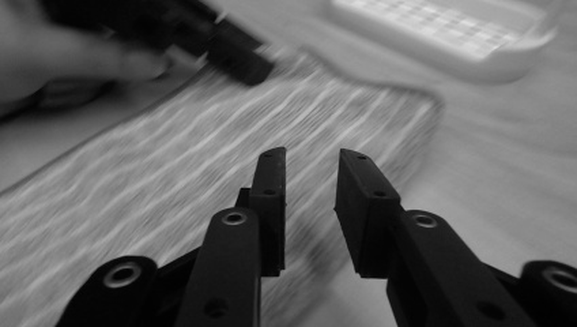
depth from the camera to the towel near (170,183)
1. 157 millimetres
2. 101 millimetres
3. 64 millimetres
1
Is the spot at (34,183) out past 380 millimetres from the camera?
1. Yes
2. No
2
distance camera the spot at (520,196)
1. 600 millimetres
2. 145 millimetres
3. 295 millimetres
2
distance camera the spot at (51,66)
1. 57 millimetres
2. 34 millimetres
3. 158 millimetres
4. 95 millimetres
3
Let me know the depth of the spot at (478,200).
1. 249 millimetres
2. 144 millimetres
2
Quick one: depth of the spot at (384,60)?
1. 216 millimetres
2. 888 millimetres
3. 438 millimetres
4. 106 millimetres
1
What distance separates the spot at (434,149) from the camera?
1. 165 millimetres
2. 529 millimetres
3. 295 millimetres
1
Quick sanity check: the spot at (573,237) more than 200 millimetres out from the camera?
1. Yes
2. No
2
